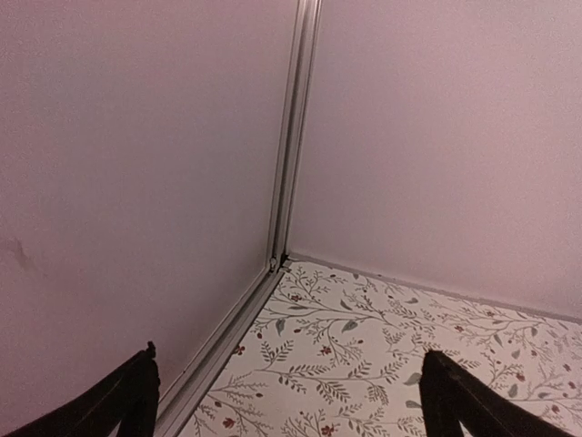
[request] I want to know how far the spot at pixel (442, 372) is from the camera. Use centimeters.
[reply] 7.8 cm.
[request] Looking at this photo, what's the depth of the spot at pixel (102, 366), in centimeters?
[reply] Around 19.7 cm.
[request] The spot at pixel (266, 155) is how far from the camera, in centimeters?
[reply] The depth is 46.3 cm.
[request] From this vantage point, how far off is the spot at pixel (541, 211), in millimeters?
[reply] It's 417 mm away.
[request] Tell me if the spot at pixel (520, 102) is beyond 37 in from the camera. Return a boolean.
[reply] False
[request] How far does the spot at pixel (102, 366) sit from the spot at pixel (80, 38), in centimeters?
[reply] Roughly 23.1 cm in a straight line.
